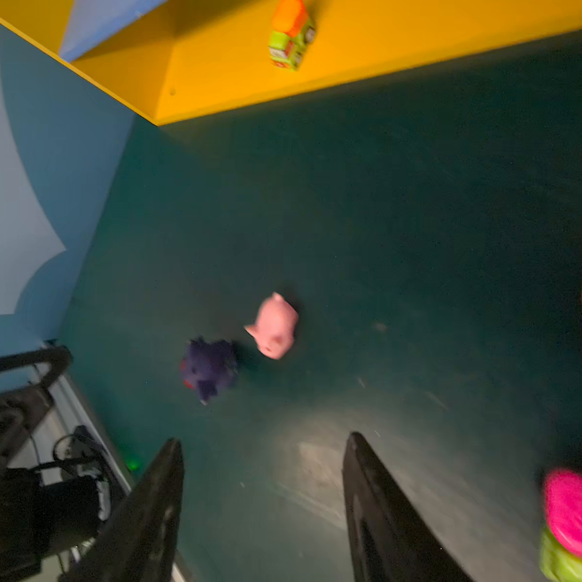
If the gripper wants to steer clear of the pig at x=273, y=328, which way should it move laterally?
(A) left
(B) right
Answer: (A)
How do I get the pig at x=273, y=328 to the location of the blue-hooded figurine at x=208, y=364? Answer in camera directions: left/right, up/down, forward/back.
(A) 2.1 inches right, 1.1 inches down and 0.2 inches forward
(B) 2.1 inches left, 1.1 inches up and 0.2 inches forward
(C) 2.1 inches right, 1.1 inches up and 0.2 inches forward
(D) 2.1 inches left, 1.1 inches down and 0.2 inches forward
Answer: (D)
